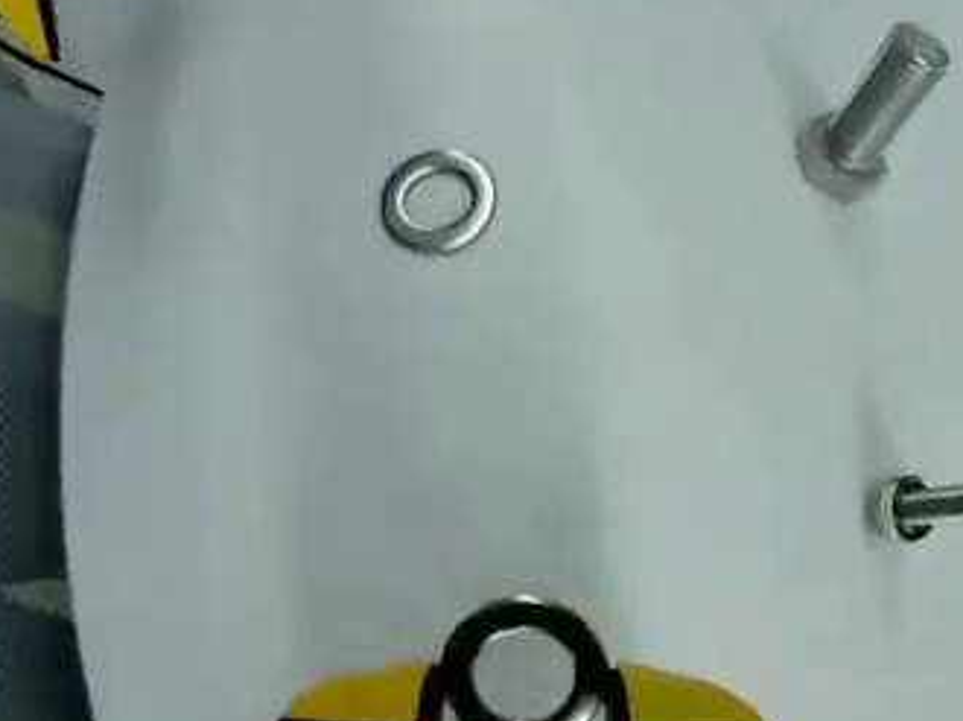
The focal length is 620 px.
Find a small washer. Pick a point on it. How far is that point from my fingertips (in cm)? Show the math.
Where the fingertips would meet: at (519, 683), depth: about 12.5 cm
Small washer: at (456, 234), depth: about 18.2 cm
Ahead = object depth - fingertip depth = 18.2 - 12.5 = 5.7 cm
Right of the fingertips: about -1.8 cm
Down from the fingertips: about -11.2 cm
Straight-line distance = sqrt(ahead^2 + right^2 + down^2) = sqrt(5.7^2 + (-1.8)^2 + (-11.2)^2) = 12.7 cm
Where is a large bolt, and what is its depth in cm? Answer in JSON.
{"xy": [844, 141], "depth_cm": 16.2}
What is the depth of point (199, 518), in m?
0.170
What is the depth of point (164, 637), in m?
0.163
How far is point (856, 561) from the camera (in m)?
0.157
